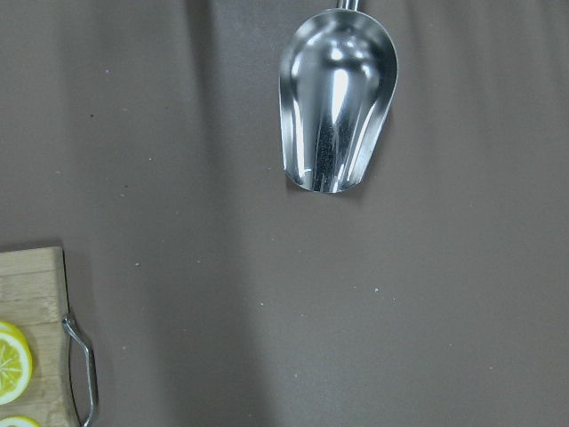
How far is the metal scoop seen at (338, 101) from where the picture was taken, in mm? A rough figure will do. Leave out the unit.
348
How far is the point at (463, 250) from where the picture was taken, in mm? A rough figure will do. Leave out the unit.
368
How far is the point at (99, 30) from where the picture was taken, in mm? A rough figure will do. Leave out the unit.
384
